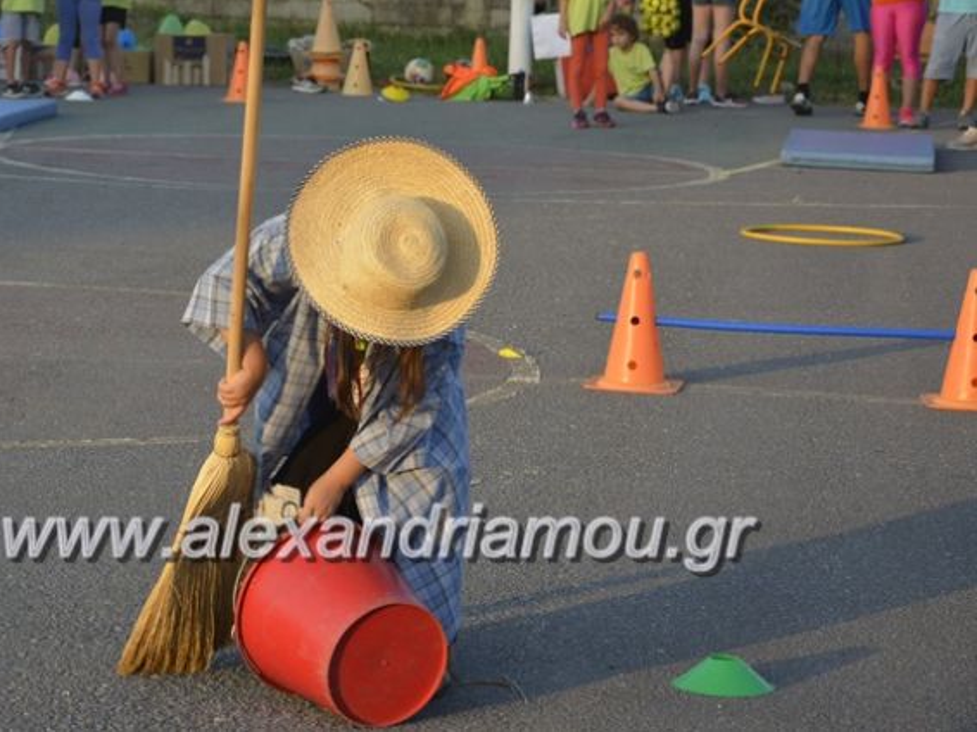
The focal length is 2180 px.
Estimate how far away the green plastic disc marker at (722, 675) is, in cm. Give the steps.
Opposite edges: (671, 684), (771, 685)
Actual span across the line of sight: about 22.3 cm
Apparent span = sqrt((771 - 671)^2 + (685 - 684)^2) = 100 px
Depth = focal length * actual span / apparent span = 2180 * 22.3 / 100 = 486.1 cm
